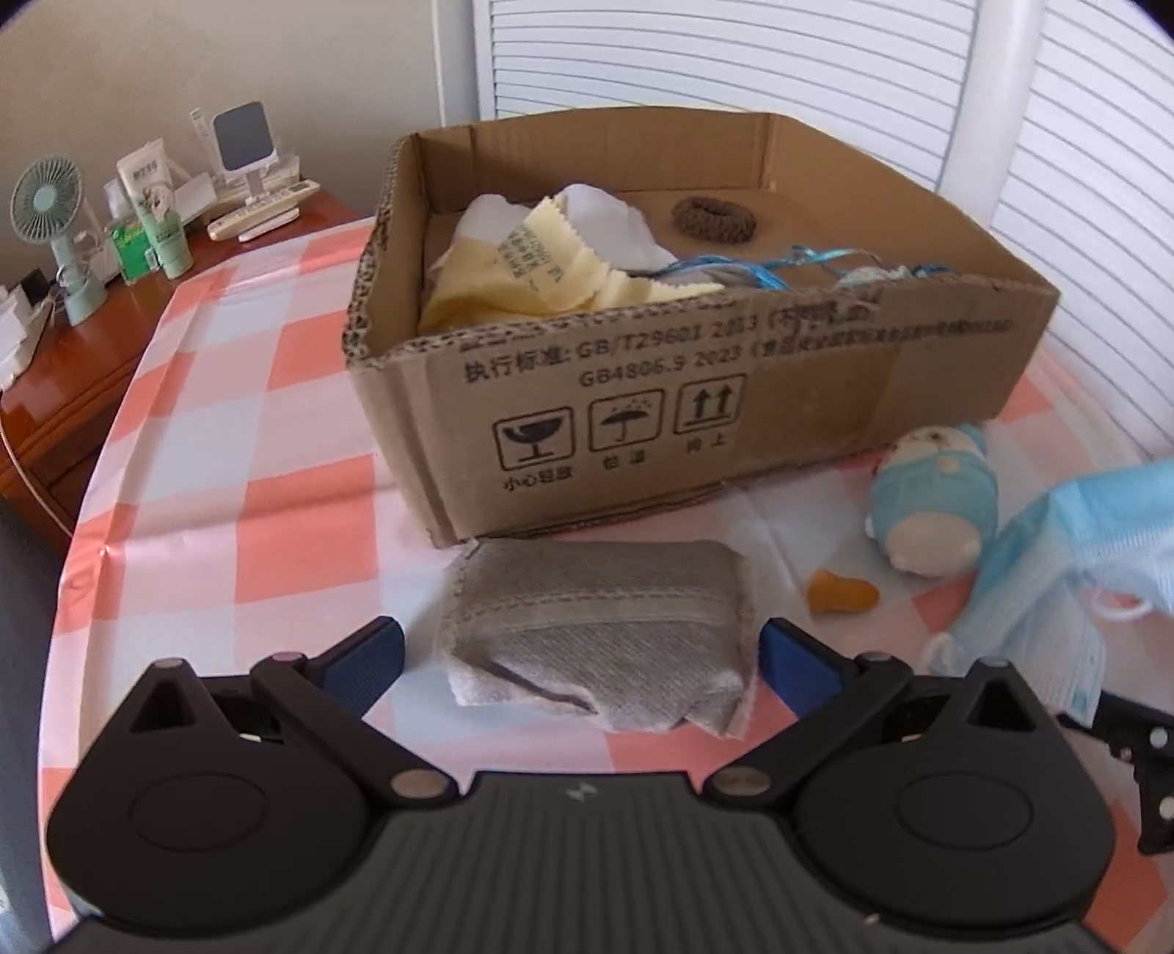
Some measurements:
- Relative to the grey cloth at (629, 637), how far left/right, up/down and forward/back is the yellow cloth at (515, 282), using the camera's directions?
- 3.5 centimetres to the left, 10.9 centimetres up and 5.8 centimetres forward
- Vertically in the frame, which direction is the grey cloth at (629, 637) from the cardboard box at (532, 425): down or up?
- down
